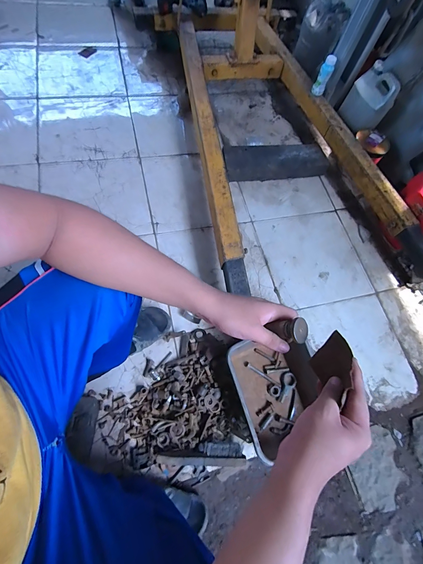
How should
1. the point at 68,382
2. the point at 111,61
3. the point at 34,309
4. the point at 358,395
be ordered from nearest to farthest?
the point at 358,395, the point at 34,309, the point at 68,382, the point at 111,61

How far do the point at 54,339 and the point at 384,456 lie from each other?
0.953 metres

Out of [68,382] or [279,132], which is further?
[279,132]

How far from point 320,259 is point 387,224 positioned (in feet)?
0.894

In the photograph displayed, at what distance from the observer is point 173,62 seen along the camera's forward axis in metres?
1.392

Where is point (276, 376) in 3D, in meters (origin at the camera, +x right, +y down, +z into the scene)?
(0.209, 0.305, 0.873)

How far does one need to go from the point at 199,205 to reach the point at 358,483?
1.088 metres

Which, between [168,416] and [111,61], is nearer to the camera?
[168,416]

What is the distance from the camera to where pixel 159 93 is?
1.307m

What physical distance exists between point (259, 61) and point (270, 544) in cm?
162.1

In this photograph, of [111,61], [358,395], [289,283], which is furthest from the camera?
[111,61]

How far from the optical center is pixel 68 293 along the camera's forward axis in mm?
404

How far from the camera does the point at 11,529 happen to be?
0.818 feet

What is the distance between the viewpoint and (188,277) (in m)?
0.380

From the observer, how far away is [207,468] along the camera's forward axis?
29.94 inches

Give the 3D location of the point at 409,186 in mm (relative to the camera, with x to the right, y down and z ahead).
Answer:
(722, -347, 983)

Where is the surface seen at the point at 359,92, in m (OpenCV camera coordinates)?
(0.601, -0.768, 1.096)

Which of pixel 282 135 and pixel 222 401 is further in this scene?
pixel 282 135

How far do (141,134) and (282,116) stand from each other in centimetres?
71.5

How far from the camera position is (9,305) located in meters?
0.395

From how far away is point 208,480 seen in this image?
750mm

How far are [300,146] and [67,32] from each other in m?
1.333

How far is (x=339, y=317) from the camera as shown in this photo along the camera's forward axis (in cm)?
98.2
